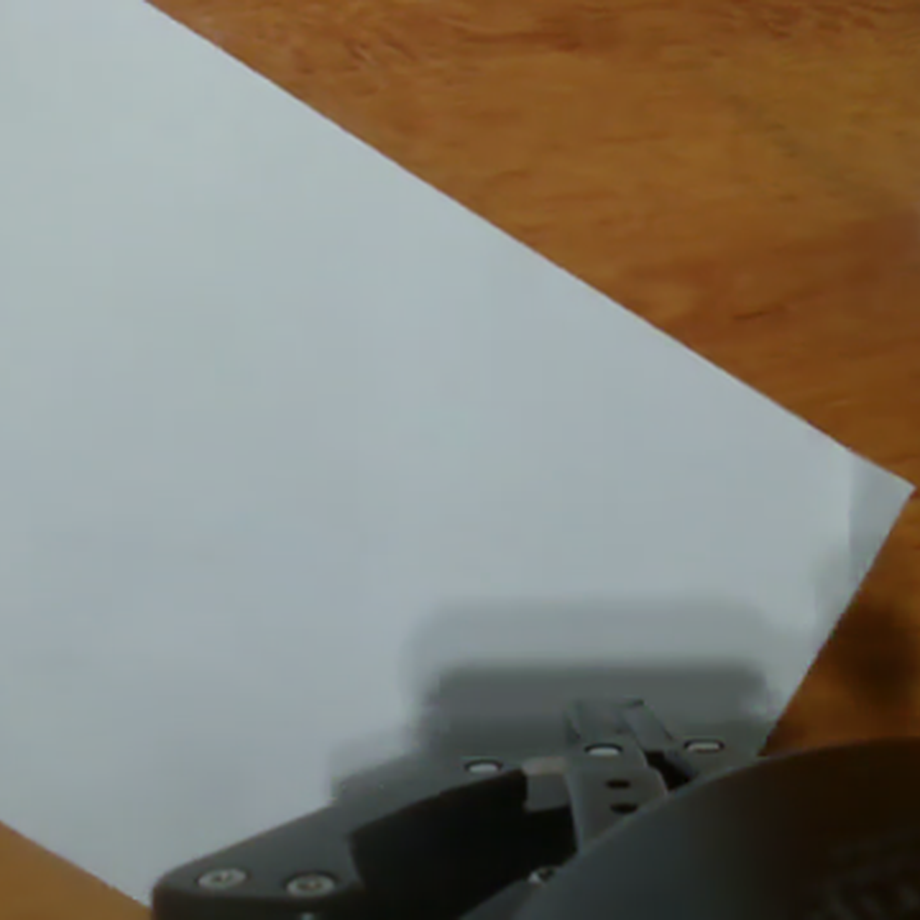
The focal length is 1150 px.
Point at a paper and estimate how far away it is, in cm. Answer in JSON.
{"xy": [180, 433], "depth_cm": 32.3}
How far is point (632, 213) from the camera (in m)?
0.33
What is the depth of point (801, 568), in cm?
33.8
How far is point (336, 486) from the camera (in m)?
0.33
